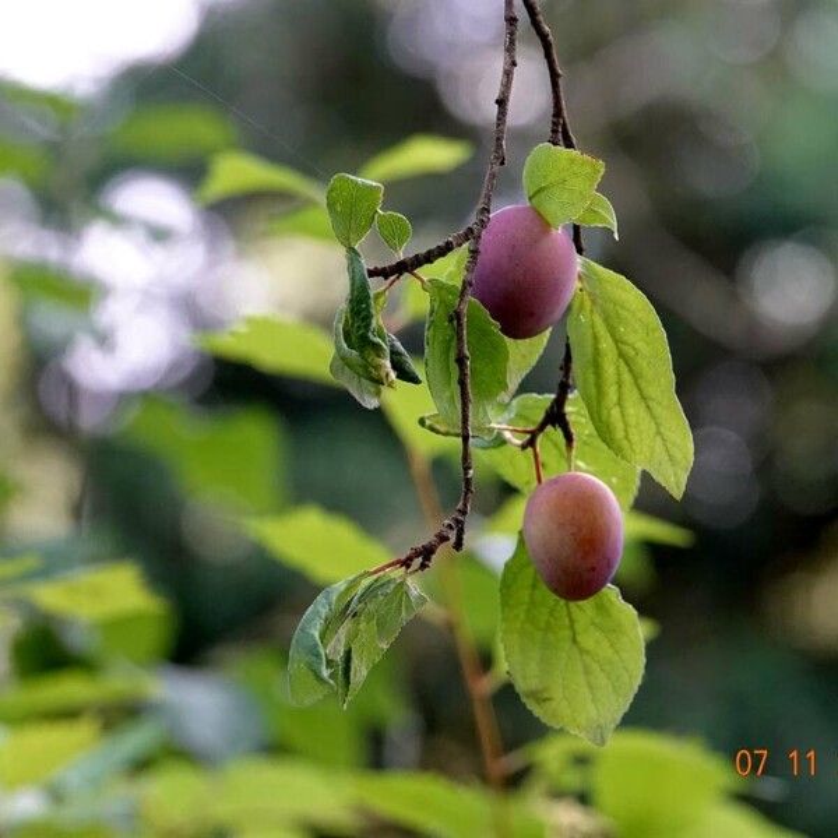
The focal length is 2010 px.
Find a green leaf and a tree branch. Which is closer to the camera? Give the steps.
Green leaf: pixel (629, 376), depth ≈ 56.8 cm
Tree branch: pixel (425, 254), depth ≈ 49.9 cm
Comparison: 49.9 < 56.8
Closer to the camera: tree branch
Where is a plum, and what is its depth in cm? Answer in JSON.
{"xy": [524, 271], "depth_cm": 53.8}
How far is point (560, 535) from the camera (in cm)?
57.3
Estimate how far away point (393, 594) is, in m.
0.535
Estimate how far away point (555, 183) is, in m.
0.545
